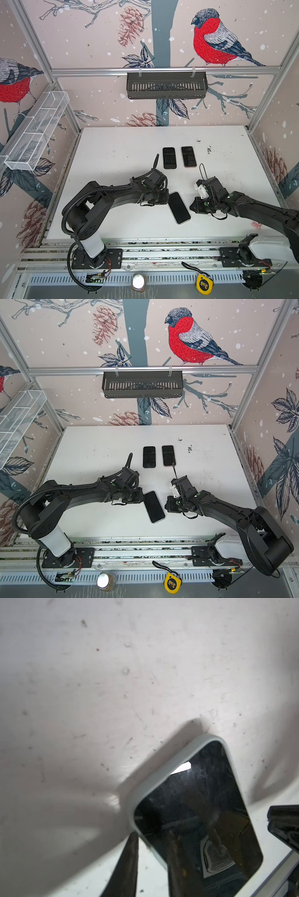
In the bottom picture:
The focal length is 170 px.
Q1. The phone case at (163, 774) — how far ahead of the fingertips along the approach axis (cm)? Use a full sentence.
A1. Only counting the approach direction, the phone case at (163, 774) is forward of the fingertip plane by 1.5 centimeters.

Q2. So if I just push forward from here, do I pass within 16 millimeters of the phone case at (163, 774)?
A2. No.

